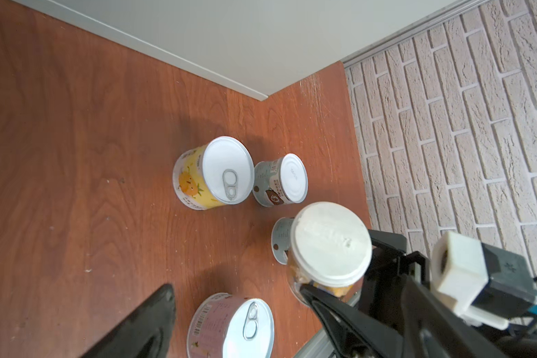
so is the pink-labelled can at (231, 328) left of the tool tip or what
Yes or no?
Yes
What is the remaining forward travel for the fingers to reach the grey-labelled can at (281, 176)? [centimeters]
Roughly 23.6cm
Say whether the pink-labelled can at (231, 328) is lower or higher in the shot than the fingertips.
Lower
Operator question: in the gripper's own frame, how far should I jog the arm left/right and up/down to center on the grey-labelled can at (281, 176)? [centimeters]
Left by 1.0cm / down by 8.6cm
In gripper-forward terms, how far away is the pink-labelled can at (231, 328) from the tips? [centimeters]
Roughly 7.7cm
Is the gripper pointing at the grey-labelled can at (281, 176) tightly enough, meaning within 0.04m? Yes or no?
No
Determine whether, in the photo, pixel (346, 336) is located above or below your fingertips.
Below
